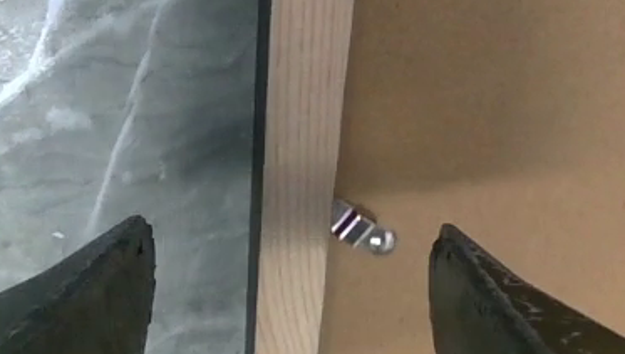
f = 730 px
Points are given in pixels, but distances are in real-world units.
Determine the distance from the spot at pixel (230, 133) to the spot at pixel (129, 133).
0.022 m
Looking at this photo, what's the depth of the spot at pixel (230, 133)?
0.163 m
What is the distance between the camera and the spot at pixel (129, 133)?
0.159 m
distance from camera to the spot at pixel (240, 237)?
0.178 m
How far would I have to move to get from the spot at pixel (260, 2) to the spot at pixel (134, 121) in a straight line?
0.038 m
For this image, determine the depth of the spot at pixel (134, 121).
0.158 m
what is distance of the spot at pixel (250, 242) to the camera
0.177 m
